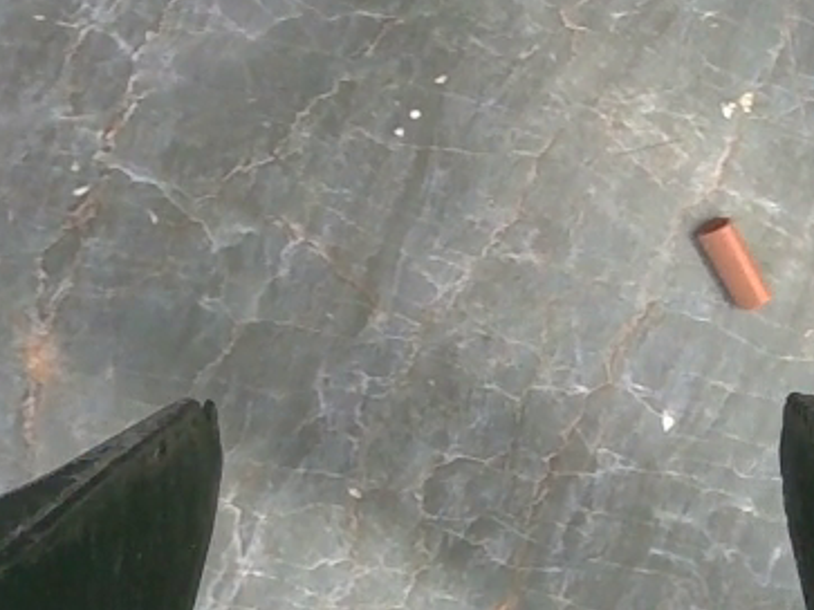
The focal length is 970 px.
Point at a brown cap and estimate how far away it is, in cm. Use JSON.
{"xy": [720, 245], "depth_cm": 31.8}
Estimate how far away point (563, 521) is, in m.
0.326
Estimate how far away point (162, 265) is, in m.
0.293
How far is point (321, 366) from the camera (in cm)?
30.5
